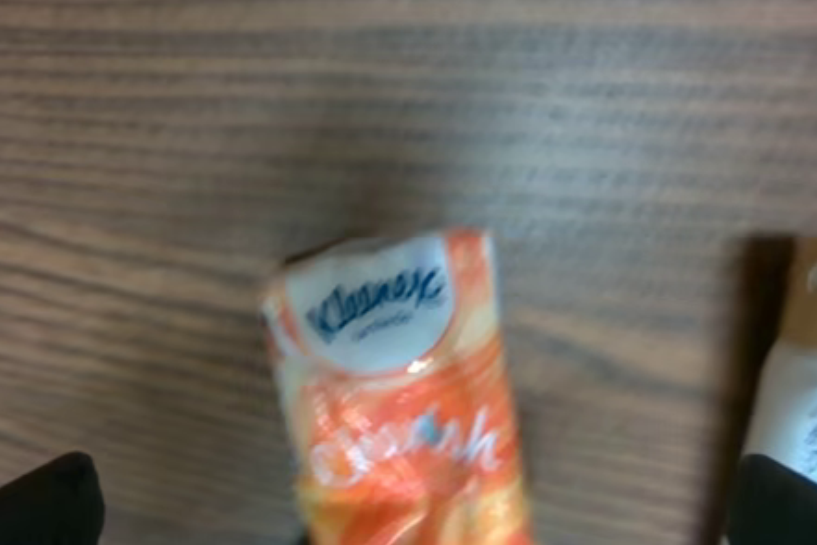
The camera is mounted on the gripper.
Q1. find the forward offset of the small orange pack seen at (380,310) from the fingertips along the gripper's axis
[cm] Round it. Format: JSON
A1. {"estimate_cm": 4}

